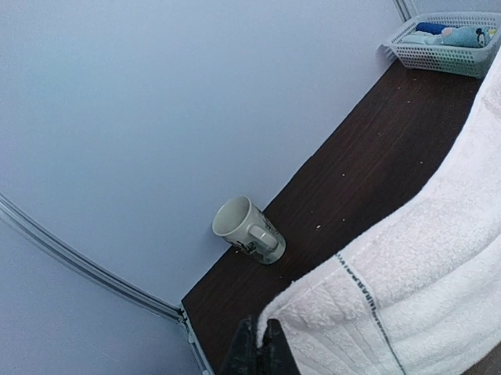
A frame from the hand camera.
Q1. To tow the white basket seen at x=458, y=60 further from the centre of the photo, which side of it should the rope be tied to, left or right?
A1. right

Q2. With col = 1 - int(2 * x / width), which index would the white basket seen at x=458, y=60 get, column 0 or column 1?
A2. column 0

